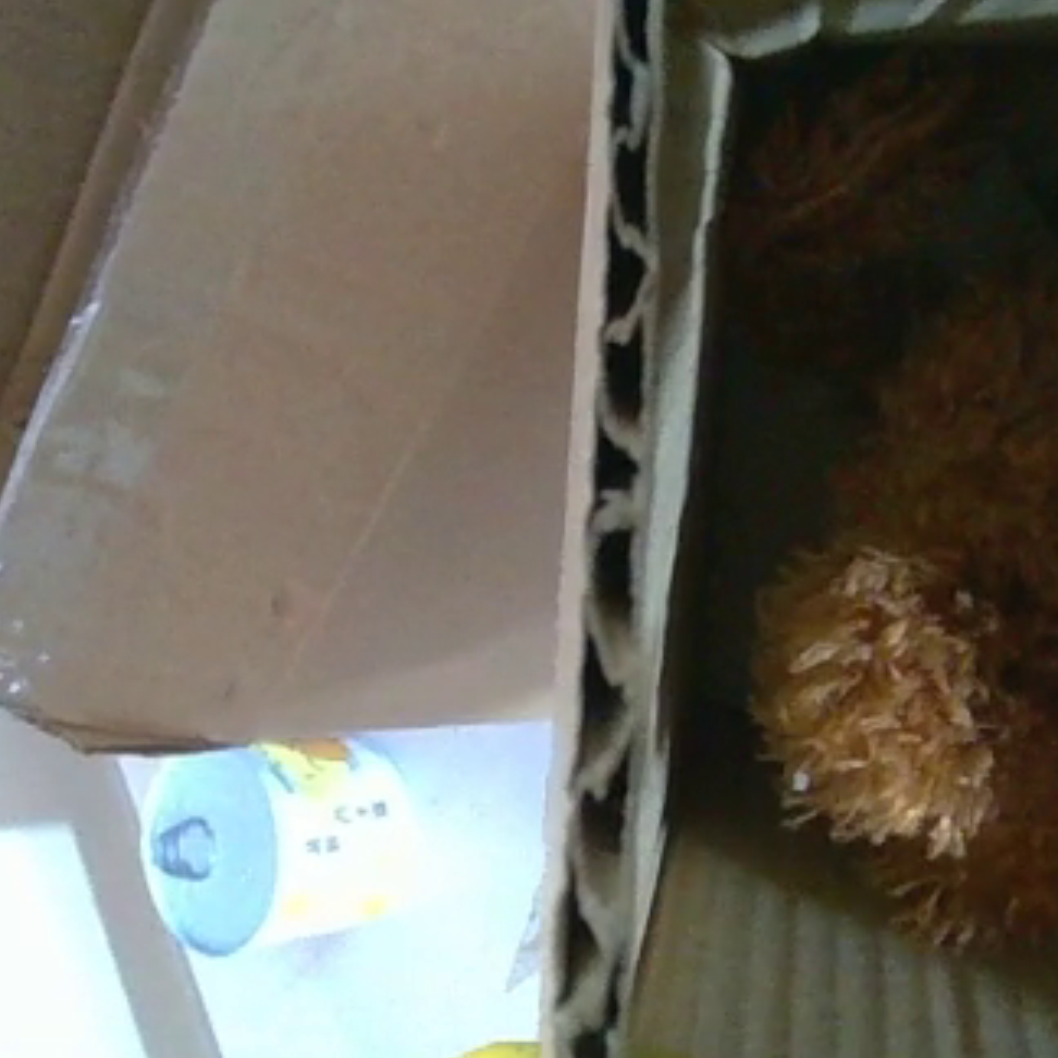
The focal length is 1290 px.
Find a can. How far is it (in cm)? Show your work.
Pixel: (275, 844)
Opposite edges: (149, 867), (411, 812)
Size in pixels = √((411 - 149)² + (867 - 812)²) = 268 px
Actual size ≈ 9.3 cm
Depth = focal length · actual size / size in pixels = 1290 · 9.3 / 268 = 44.8 cm
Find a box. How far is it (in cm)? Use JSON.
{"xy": [66, 76], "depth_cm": 26.1}
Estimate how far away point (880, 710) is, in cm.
18.3
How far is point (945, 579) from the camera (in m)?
0.18
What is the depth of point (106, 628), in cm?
20.9
